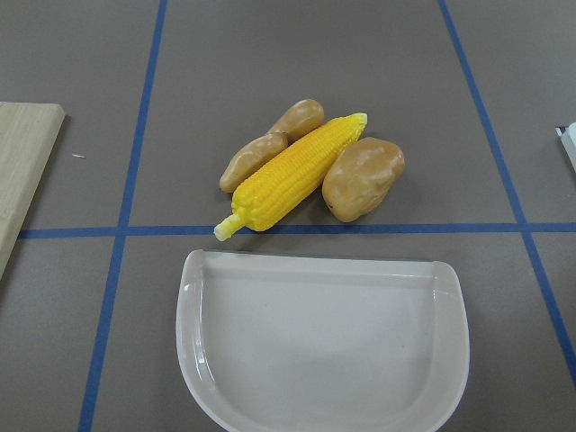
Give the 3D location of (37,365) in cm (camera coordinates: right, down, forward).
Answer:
(-20.5, 12.1, 34.1)

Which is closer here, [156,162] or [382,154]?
[382,154]

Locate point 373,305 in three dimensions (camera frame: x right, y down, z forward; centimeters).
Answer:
(7.6, 7.7, 37.1)

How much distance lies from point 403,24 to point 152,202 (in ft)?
1.35

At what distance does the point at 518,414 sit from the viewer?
33.0cm

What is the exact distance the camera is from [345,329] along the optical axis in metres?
0.36

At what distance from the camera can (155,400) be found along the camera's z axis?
33.0 cm

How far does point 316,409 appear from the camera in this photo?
0.33 m

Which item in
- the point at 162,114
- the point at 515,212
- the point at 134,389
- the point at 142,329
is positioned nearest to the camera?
the point at 134,389

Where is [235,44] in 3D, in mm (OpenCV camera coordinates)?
(-69, -225, 541)

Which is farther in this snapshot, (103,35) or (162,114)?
(103,35)

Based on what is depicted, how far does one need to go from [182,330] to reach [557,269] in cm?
34.8

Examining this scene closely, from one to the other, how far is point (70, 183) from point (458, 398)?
408 millimetres

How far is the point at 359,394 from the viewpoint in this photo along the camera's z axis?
33.4 cm

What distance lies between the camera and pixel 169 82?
50.5cm

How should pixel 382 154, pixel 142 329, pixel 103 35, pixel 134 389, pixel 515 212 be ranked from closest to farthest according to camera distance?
pixel 134 389
pixel 142 329
pixel 382 154
pixel 515 212
pixel 103 35

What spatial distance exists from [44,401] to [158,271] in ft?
0.44

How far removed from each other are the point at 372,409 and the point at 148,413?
17.4 centimetres

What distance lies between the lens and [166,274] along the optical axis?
0.38 m

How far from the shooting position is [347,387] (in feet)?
1.10

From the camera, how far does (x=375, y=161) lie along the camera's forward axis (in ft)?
1.27

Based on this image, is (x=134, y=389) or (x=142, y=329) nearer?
(x=134, y=389)

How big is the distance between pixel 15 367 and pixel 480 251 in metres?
0.42
